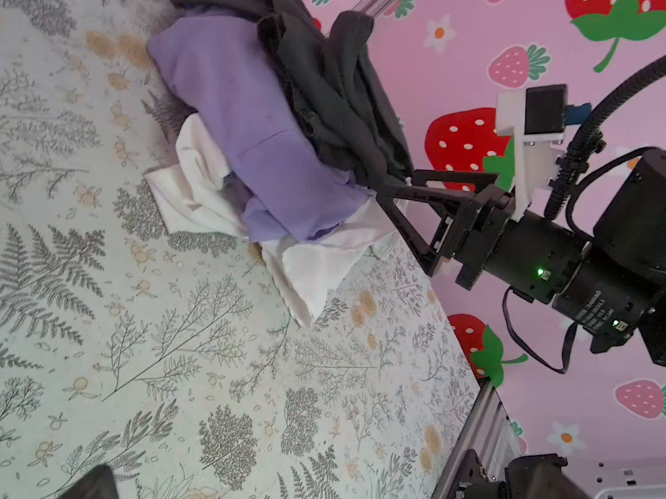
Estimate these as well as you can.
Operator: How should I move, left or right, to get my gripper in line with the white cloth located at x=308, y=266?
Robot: Left
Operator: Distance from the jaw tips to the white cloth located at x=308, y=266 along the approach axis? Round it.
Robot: About 14 in
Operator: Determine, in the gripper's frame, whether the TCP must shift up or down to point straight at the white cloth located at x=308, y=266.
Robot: Down
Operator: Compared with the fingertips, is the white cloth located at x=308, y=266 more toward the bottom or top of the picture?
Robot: Top
